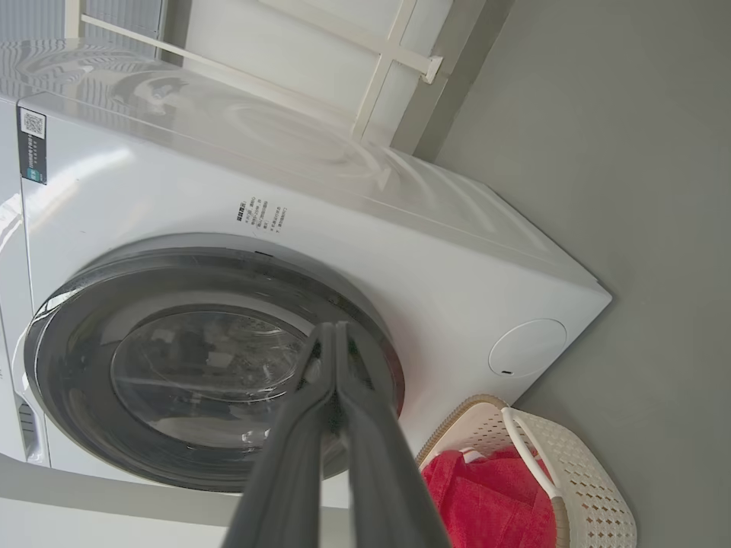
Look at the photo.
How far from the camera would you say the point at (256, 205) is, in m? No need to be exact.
0.34 meters
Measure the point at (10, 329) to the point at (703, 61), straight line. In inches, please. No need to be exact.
35 inches
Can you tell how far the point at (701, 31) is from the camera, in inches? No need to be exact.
18 inches
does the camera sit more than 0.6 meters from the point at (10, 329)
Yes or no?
No
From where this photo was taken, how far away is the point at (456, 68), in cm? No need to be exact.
90 centimeters
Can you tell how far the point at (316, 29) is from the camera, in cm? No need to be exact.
91 centimeters
